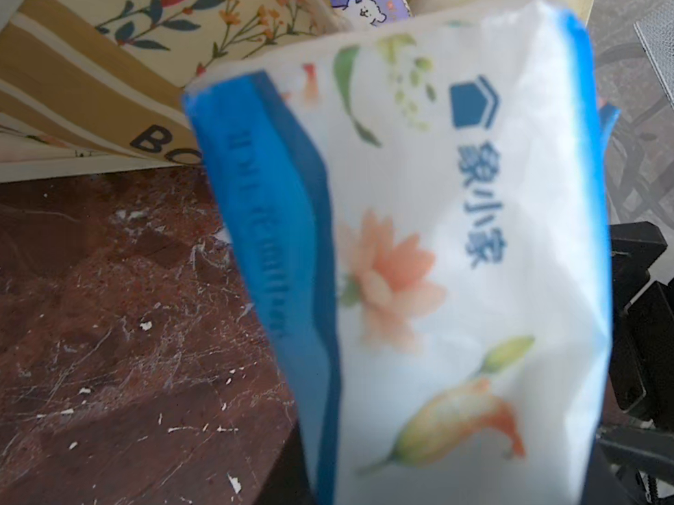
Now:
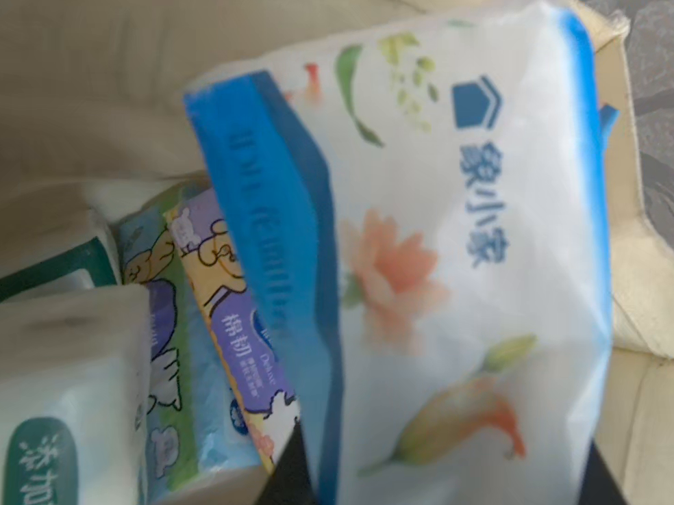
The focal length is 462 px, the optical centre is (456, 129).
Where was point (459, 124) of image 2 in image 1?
moved
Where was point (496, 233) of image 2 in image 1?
moved
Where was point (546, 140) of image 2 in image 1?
moved
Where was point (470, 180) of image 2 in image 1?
moved
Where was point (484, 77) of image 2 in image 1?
moved
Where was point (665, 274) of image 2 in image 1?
out of view
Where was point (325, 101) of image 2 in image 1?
moved
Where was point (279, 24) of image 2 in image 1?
out of view
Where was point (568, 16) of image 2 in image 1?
on the gripper
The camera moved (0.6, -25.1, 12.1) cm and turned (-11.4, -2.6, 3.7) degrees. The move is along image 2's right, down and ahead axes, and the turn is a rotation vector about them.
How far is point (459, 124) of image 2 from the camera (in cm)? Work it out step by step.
Same point in image 1: it moved, so can't triangulate
Depth ~ 5.6 cm
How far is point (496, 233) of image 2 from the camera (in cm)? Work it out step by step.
Same point in image 1: it moved, so can't triangulate
Depth ~ 5.8 cm
